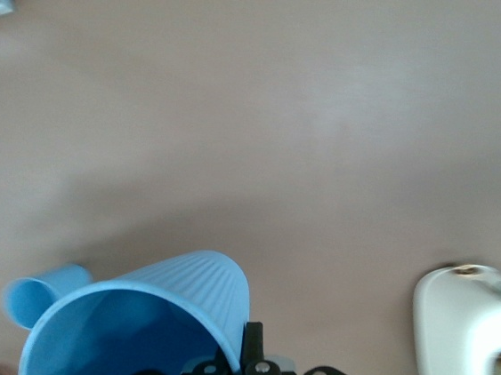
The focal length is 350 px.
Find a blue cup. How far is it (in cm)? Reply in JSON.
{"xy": [164, 315], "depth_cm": 20.6}
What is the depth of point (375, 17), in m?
0.505
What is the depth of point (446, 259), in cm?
57.2
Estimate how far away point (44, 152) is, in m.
0.559
